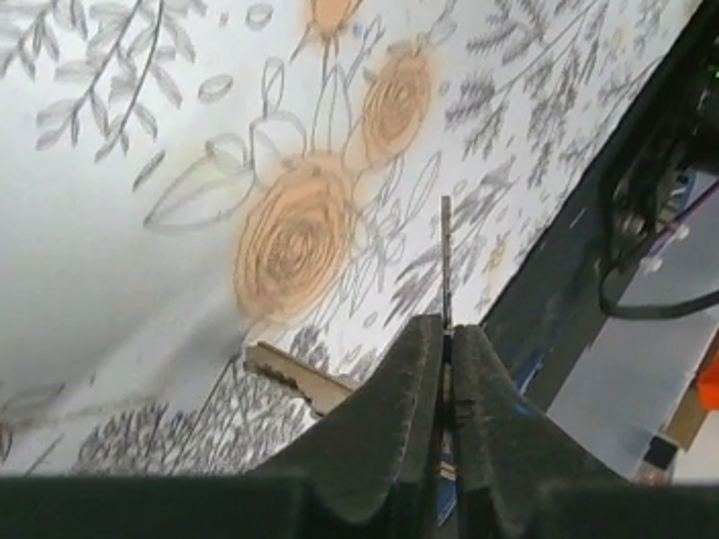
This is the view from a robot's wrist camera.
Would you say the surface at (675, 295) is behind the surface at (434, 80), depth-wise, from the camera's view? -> yes
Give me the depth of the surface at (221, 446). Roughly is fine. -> 188 millimetres or so.
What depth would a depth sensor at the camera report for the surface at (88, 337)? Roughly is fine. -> Close to 145 millimetres.
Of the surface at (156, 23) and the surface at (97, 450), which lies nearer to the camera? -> The surface at (156, 23), I think.
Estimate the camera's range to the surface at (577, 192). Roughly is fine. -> Approximately 317 millimetres.
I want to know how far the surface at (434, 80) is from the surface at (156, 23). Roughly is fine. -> That's roughly 87 millimetres.
